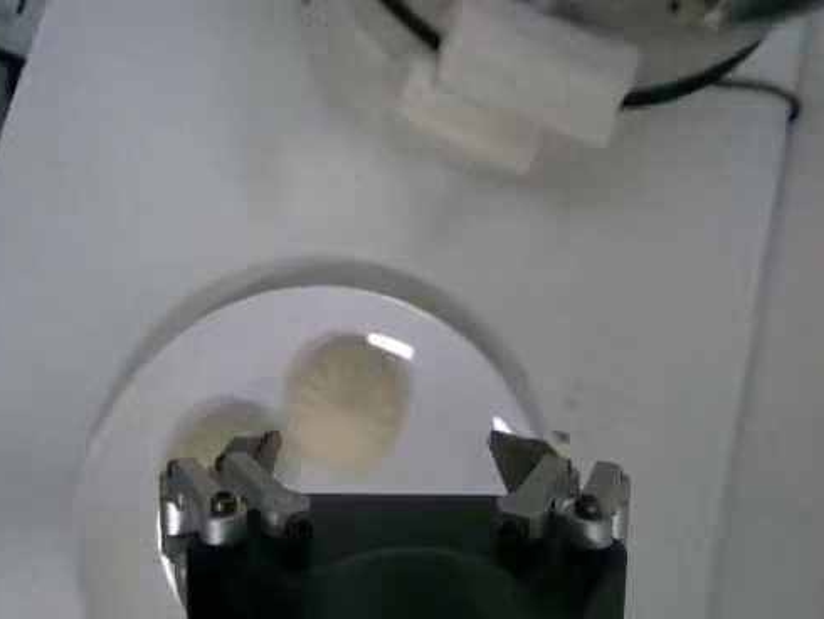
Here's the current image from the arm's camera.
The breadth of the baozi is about 8.6 centimetres.
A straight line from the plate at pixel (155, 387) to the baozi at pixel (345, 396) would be 12.8 centimetres long.
